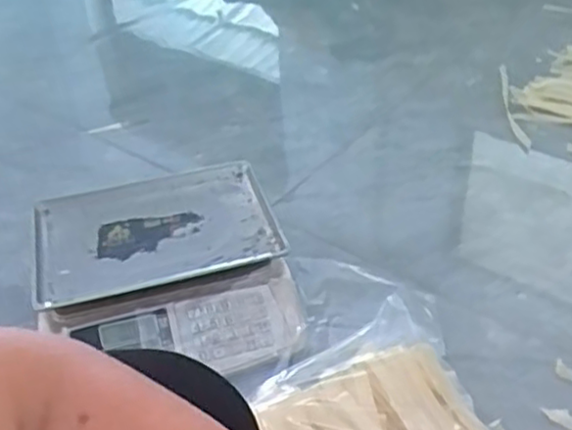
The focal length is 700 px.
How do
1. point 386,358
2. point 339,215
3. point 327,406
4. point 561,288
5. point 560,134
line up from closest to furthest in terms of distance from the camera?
point 327,406, point 386,358, point 561,288, point 339,215, point 560,134

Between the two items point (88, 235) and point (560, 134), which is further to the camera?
point (560, 134)

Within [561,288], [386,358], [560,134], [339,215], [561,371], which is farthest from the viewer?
[560,134]

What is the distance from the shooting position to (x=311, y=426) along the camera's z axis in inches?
25.99

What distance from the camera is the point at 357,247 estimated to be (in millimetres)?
1115

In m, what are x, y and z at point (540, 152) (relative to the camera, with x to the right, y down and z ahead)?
(0.478, -0.118, 1.309)

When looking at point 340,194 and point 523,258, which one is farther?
point 340,194

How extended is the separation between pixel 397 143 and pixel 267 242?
0.484 m

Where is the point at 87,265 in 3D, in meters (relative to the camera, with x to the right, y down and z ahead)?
(-0.274, 0.070, 0.978)

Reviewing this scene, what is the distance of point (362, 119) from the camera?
1480mm

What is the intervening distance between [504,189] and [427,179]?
13.5cm

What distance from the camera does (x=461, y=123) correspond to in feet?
4.648

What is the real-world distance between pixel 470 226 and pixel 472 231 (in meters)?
0.012

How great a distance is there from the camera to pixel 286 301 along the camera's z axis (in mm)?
957

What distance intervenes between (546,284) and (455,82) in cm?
68.3

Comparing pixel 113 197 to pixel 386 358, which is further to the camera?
pixel 113 197

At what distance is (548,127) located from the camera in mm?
1379

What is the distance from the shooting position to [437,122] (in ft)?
4.669

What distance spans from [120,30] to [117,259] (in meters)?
1.451

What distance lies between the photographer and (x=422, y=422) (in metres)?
0.723

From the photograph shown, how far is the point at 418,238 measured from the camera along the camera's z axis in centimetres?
113.3

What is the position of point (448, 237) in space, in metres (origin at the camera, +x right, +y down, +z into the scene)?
(0.260, 0.036, 1.118)

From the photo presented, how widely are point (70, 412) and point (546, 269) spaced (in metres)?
0.914
